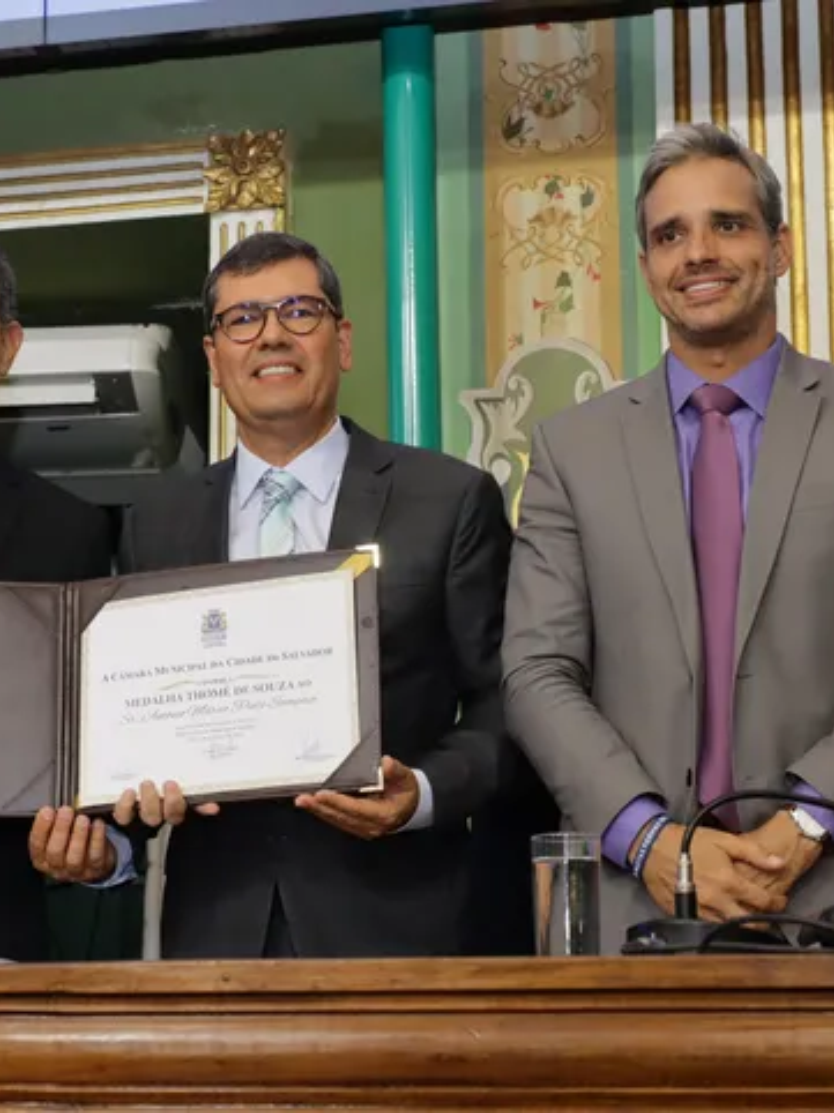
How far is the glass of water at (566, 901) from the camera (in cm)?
180.8
